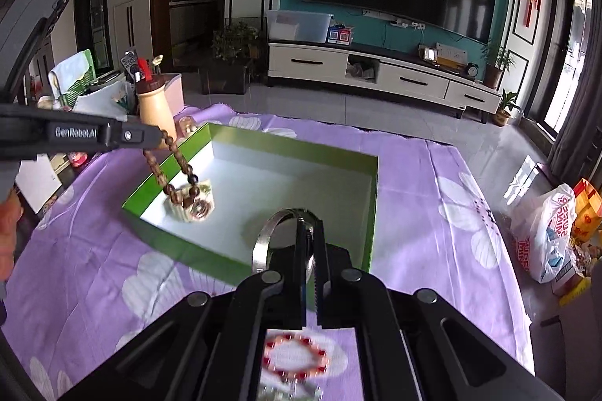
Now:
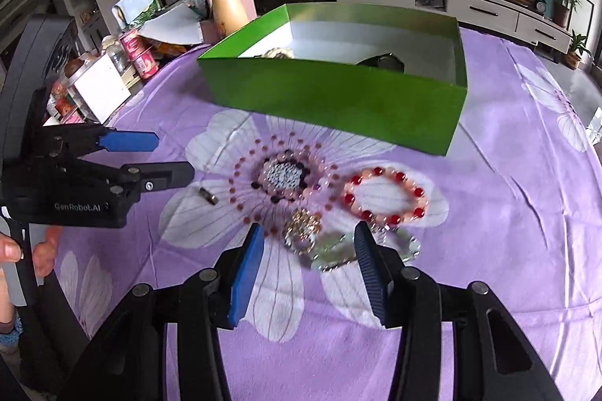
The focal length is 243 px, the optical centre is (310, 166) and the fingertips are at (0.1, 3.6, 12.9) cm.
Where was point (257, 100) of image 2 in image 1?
[178, 252]
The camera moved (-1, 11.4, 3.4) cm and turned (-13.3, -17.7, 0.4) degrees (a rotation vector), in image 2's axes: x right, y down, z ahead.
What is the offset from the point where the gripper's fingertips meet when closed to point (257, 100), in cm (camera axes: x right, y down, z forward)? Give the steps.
In image 1: (178, 252)
Lens distortion: too large to triangulate
Estimated depth ~ 25.0 cm
Right of the camera ~ -5.8 cm
Down from the camera ~ -7.1 cm
From the fingertips = (right, down, depth) - fingertips = (-5.8, -7.1, 25.0) - (0.1, 3.6, 12.9) = (-5.9, -10.7, 12.1) cm
Between the fingers? no
